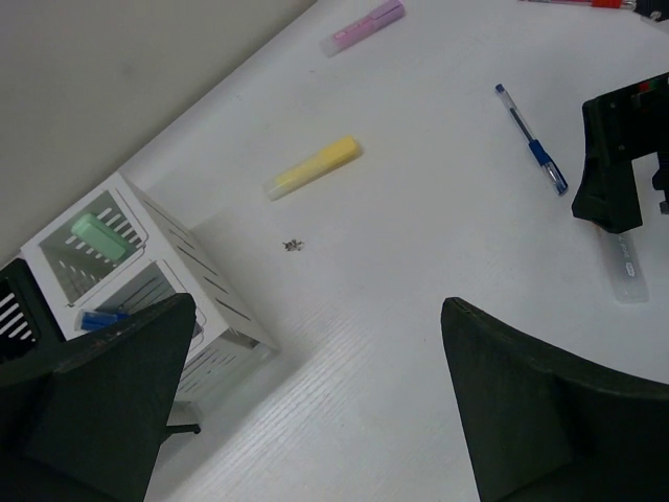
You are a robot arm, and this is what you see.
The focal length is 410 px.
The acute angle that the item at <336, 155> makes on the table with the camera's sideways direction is 25 deg.
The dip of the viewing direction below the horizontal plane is 66 deg.
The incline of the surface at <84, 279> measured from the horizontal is 84 deg.
